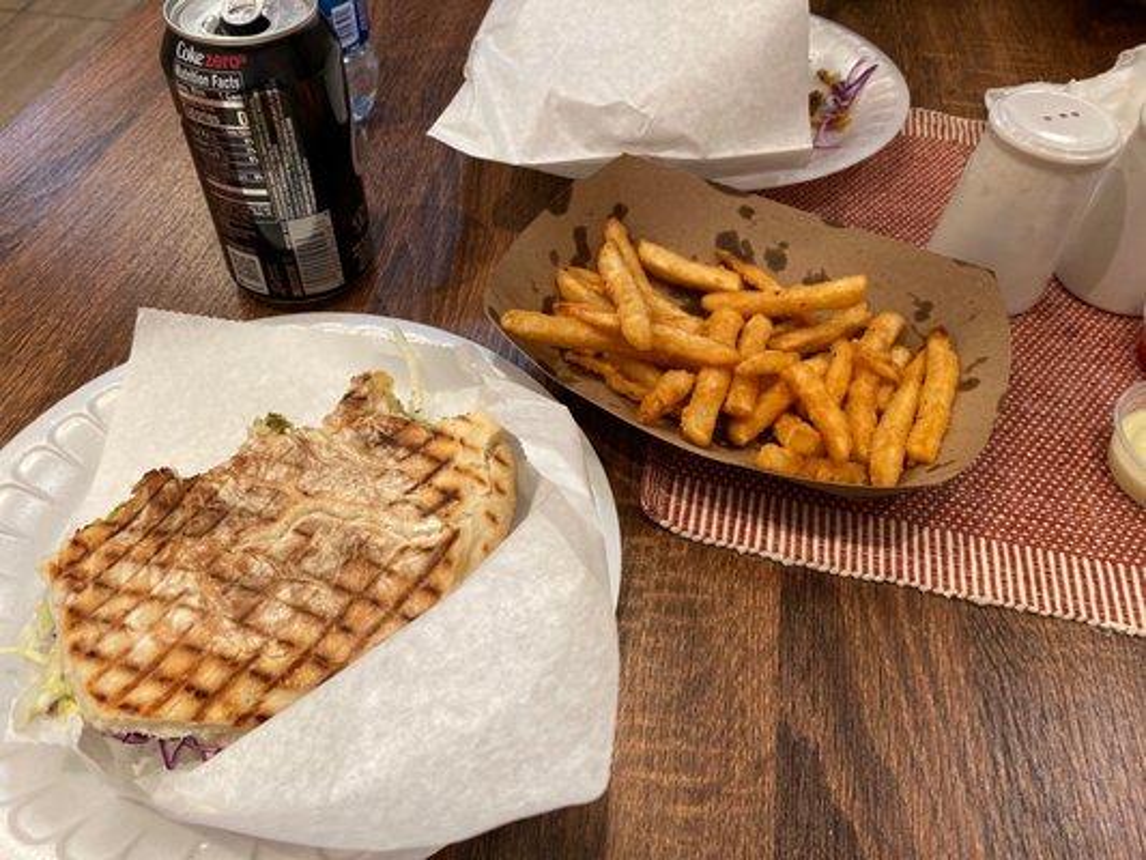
If I drew a straight line from the seasoned fries at <755, 360> to the salt shaker at <1026, 190>, how long would it be in cm?
Answer: 13.1
Which is further off, the spot at pixel <248, 691> or the red striped placemat?
Answer: red striped placemat
30 cm — is the salt shaker at <1026, 190> closer than that to the camera? (yes/no)
Answer: No.
Which object, the flatbread sandwich or the brown paper food boat, has more distance to the camera?
Answer: brown paper food boat
What's the camera depth reading for the seasoned fries at <755, 360> in cm?
Answer: 46.8
Compared with the spot at pixel <760, 76>, is the spot at pixel <727, 643> farther from the camera? (yes/no)
Answer: No.
